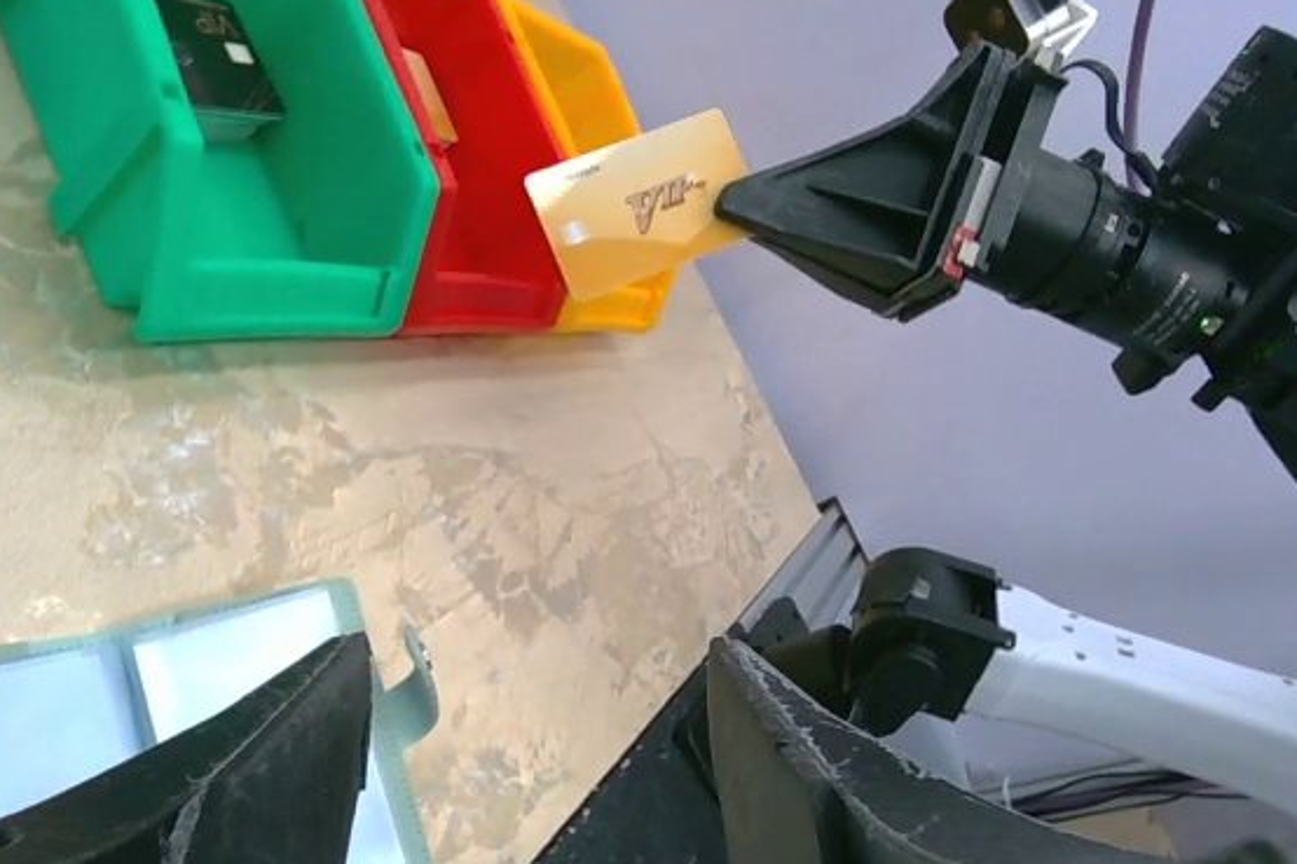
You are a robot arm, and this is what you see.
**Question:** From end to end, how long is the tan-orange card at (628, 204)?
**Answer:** The real-world length of the tan-orange card at (628, 204) comes to approximately 8.2 cm.

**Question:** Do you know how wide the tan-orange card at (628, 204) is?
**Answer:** The tan-orange card at (628, 204) is roughly 5.1 cm across.

